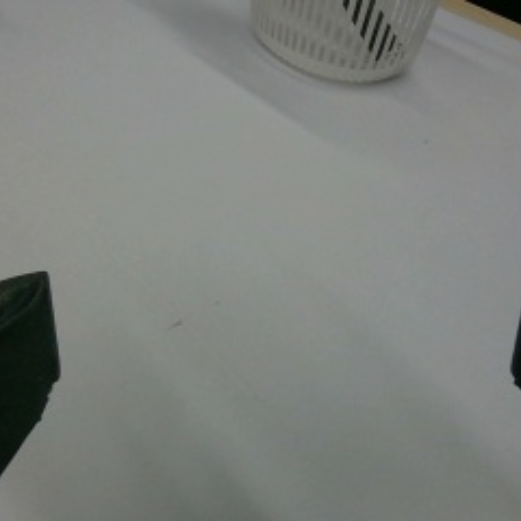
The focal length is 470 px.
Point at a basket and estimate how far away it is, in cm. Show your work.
Pixel: (348, 40)
Edge pixels: (261, 41), (422, 41)
Size in the image = 422 - 261 = 161 px
Actual size: about 10.7 cm
Depth = focal length * actual size / size in the image = 470 * 10.7 / 161 = 31.2 cm
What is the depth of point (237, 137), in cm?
26.9
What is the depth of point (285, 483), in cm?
15.4
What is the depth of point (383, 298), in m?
0.206
